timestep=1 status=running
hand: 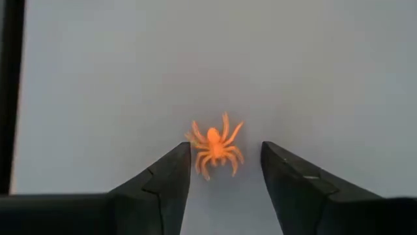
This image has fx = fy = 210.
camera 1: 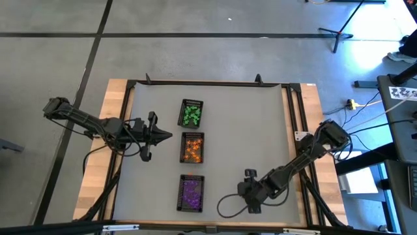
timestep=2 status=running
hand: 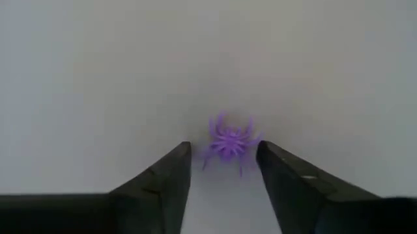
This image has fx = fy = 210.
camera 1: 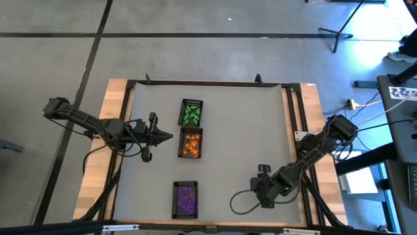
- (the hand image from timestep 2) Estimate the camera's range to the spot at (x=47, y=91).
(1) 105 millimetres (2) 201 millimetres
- (1)
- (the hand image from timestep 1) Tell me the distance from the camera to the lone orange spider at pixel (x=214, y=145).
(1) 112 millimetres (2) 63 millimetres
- (1)
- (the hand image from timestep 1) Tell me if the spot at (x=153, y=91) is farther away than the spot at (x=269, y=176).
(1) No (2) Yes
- (2)
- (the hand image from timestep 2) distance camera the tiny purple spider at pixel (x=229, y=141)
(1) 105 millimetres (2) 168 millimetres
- (1)
